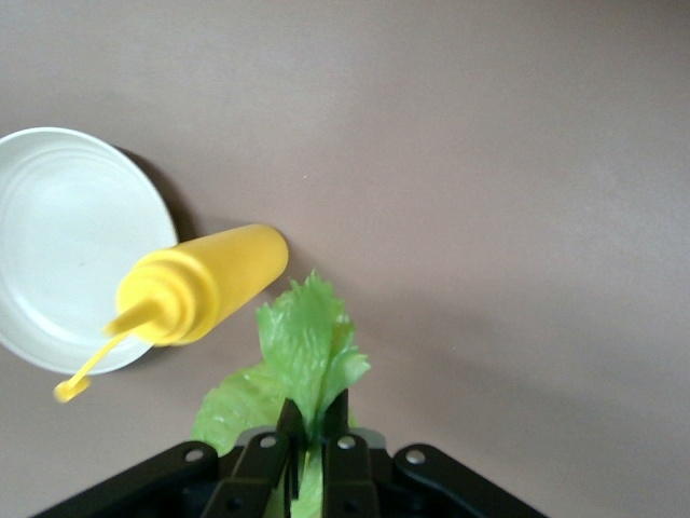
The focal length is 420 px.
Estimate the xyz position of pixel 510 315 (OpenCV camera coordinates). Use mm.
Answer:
(122, 41, 313)

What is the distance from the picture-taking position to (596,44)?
0.28m

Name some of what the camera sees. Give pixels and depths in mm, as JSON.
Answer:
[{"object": "leaf", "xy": [306, 344], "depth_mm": 154}]

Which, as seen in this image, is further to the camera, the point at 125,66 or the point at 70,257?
the point at 70,257

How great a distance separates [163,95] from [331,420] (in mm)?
292

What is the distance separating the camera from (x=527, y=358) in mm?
318

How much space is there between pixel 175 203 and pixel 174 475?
0.27 m

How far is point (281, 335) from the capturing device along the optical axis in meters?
0.16

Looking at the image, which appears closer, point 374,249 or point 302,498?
point 302,498

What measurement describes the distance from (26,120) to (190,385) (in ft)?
0.85

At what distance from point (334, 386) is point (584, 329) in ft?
0.80

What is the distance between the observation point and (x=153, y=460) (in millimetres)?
109

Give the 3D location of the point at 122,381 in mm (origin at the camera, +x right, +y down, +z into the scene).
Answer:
(-202, 108, 371)

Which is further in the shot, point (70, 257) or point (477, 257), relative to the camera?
point (70, 257)

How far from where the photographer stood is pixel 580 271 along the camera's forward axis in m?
0.30

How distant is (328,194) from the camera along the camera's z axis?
31.6cm

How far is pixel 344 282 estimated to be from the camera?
0.33 metres

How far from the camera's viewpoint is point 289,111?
0.31 meters
